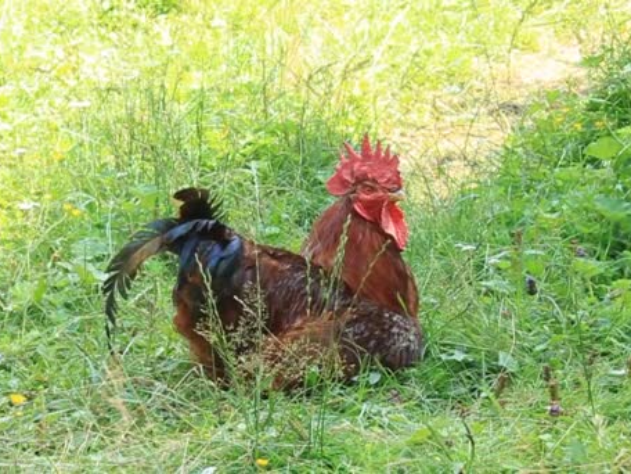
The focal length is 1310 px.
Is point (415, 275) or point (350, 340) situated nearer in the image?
point (350, 340)

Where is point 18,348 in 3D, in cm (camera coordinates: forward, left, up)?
(447, 101, -38)

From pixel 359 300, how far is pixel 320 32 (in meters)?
3.41

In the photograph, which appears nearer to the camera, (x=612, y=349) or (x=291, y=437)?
(x=291, y=437)

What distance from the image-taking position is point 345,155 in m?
4.74

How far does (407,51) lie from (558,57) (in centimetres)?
87

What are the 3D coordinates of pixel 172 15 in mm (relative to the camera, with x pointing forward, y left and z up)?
(7729, 843, 1300)

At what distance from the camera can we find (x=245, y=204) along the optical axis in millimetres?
5364

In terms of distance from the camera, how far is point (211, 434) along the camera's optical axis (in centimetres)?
364

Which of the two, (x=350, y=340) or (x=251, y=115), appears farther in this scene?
(x=251, y=115)

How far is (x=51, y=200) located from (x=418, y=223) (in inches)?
60.9

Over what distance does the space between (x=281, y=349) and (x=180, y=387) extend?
341 millimetres

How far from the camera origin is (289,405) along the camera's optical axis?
3.81 m

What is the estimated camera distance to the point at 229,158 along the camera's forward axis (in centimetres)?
577

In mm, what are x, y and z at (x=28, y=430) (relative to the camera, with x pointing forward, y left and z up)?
(3815, 836, -562)

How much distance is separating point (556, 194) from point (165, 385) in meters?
2.03

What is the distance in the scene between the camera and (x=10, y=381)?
424 centimetres

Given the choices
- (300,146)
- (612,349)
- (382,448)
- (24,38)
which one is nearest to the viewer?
(382,448)

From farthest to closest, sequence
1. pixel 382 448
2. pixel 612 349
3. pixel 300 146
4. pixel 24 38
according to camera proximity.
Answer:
pixel 24 38
pixel 300 146
pixel 612 349
pixel 382 448

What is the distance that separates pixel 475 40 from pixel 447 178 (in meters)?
2.16

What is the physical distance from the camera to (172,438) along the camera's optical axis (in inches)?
146

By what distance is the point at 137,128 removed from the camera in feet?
18.9

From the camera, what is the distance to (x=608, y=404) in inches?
149
